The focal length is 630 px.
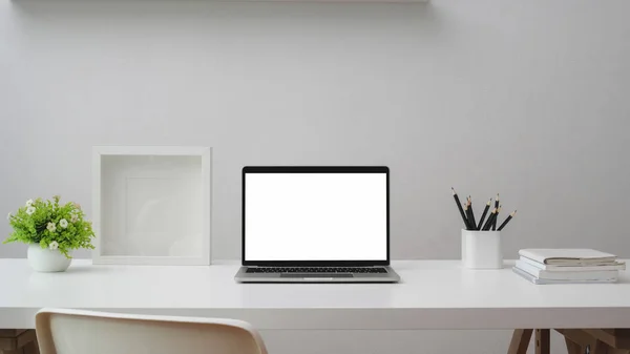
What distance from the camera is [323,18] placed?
8.71ft

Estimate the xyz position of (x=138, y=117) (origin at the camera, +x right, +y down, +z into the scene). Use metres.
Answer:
(-0.74, -0.25, 2.65)

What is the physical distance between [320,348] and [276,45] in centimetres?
130

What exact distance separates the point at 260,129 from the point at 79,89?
0.78 meters

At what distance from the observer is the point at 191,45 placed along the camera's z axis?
8.69ft

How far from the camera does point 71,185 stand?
265 cm

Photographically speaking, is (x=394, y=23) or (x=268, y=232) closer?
(x=268, y=232)

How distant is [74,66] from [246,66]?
72 centimetres

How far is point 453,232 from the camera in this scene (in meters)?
2.71

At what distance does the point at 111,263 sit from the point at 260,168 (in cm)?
49

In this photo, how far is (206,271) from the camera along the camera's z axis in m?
1.67

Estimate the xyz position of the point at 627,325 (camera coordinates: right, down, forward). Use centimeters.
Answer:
(63, 30, 126)

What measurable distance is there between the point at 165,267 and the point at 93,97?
3.96 feet

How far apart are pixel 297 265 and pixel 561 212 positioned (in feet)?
4.99

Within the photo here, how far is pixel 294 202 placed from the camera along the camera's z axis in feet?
5.58

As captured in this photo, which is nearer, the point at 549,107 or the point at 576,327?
the point at 576,327

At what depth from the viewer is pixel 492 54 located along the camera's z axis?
2.69 m

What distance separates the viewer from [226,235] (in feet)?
8.80

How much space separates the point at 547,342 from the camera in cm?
180

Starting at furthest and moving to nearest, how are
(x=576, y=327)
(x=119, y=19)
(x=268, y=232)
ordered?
(x=119, y=19) > (x=268, y=232) > (x=576, y=327)

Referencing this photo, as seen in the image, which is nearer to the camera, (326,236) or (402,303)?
(402,303)

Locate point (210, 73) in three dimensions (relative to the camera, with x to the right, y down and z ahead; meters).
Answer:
(-0.44, -0.44, 2.65)

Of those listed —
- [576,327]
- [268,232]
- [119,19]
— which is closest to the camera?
[576,327]
